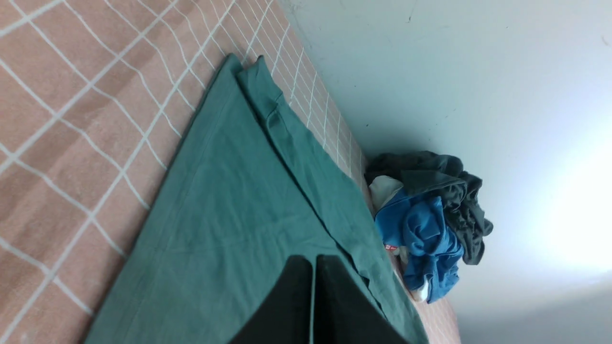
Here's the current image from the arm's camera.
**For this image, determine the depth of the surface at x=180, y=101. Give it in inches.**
Depth: 14 inches.

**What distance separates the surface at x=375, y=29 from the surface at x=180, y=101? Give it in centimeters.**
approx 46 centimeters

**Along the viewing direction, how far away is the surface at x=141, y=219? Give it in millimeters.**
I'd say 270 millimeters.

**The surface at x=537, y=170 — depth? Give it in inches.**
About 34 inches from the camera.

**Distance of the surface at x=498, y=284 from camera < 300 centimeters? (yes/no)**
yes

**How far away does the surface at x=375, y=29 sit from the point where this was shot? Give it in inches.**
I'd say 28 inches.

